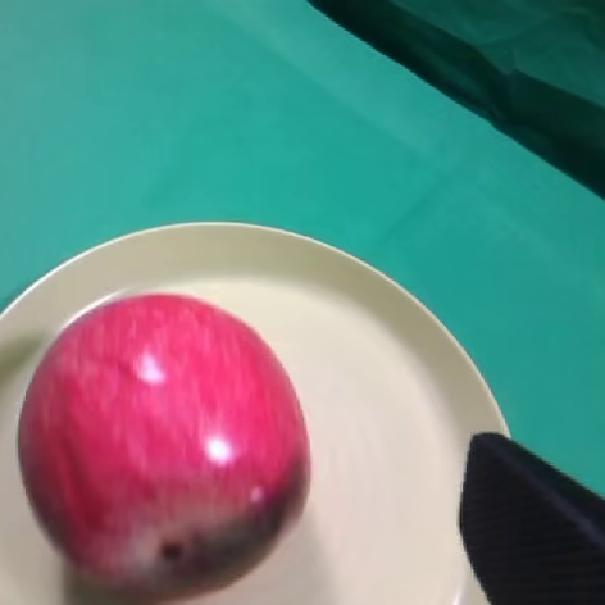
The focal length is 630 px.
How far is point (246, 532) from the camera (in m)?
0.13
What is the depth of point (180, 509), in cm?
12.5
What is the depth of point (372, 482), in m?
0.21
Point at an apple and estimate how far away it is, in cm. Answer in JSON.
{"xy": [164, 441], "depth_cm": 12.6}
